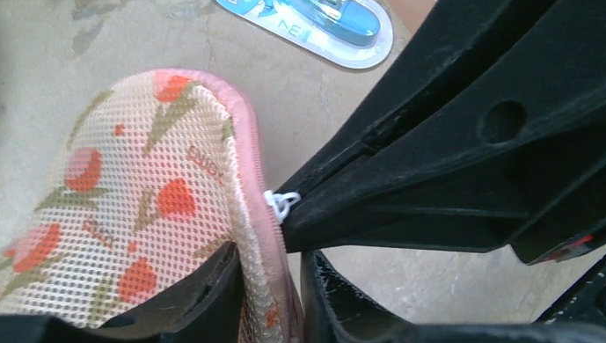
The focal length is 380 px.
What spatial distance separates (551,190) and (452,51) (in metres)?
0.044

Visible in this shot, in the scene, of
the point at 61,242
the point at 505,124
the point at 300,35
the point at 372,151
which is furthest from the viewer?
the point at 300,35

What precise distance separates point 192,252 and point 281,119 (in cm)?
16.0

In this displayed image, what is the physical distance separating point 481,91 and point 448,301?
0.246 metres

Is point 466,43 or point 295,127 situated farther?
point 295,127

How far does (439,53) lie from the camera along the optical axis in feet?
0.292

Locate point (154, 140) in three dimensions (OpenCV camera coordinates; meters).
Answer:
(-0.064, -0.013, 0.162)

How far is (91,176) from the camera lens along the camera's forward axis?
180 mm

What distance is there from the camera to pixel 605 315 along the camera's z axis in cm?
30.0

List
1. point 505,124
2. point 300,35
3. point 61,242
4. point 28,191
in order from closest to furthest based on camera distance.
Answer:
point 505,124
point 61,242
point 28,191
point 300,35

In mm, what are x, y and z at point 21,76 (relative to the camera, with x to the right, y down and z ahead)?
(-202, -68, 265)

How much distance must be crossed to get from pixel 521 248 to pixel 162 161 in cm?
13.8

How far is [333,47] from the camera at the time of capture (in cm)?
31.4

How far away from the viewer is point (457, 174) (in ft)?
0.348

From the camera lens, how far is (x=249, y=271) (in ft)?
0.355

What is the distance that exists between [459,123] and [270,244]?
58 mm

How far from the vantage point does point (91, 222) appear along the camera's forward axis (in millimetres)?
176

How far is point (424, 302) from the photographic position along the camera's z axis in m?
0.281

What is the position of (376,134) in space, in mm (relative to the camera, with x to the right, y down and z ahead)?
(19, -10, 100)

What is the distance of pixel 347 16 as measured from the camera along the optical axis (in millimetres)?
303

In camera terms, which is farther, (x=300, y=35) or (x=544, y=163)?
(x=300, y=35)

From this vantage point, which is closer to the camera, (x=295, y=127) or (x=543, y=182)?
(x=543, y=182)

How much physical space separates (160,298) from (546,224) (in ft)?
0.343
